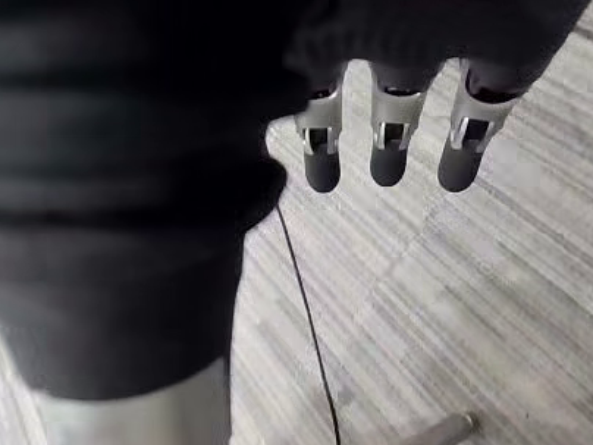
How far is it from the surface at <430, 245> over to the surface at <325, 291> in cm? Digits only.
19.6
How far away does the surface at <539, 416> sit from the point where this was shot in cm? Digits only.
52.3
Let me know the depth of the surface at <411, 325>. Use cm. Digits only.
64.3
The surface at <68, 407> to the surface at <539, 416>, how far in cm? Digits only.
60.4
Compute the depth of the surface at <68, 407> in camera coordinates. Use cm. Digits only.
7.4
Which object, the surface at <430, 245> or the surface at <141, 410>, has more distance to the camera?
surface at <430, 245>
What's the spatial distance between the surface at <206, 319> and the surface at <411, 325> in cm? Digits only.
61.8
